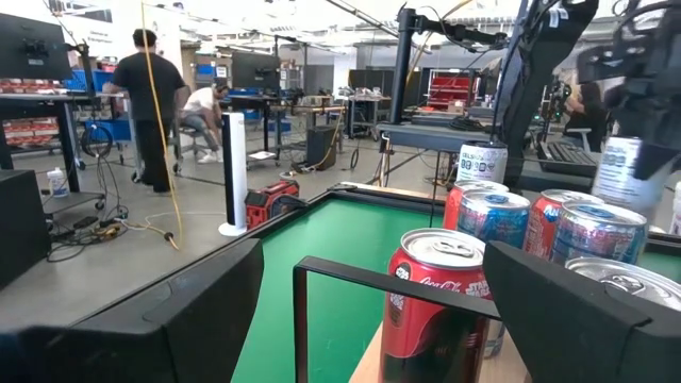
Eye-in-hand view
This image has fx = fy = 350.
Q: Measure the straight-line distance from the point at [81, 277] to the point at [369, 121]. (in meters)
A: Estimated: 3.78 meters.
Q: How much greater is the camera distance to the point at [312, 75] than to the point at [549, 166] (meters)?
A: That's about 3.93 meters.
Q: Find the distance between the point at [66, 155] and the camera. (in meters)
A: 2.57 meters.
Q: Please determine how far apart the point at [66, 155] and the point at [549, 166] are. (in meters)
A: Just about 3.12 meters.
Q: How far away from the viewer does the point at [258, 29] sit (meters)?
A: It's about 4.69 meters away.
